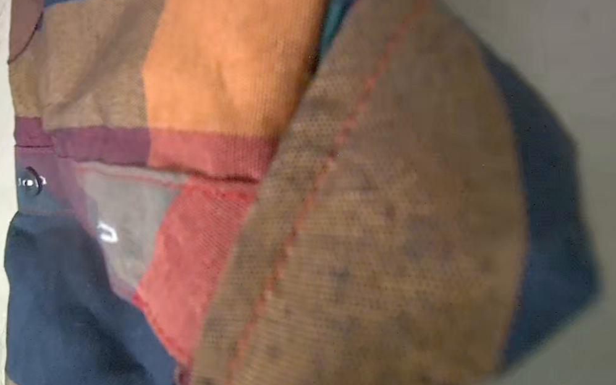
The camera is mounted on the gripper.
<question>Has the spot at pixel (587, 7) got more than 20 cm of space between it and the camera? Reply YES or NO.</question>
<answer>NO.</answer>
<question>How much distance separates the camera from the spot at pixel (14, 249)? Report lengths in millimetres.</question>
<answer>Estimated at 168 mm.</answer>
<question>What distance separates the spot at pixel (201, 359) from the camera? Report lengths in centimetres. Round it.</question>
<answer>The depth is 7 cm.</answer>
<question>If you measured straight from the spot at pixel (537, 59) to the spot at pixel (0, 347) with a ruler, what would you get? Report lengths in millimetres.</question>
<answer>I get 362 mm.</answer>
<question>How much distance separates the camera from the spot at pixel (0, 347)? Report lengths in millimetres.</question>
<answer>285 mm from the camera.</answer>
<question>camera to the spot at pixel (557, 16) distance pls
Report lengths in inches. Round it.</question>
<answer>The spot at pixel (557, 16) sits about 4 in away.</answer>
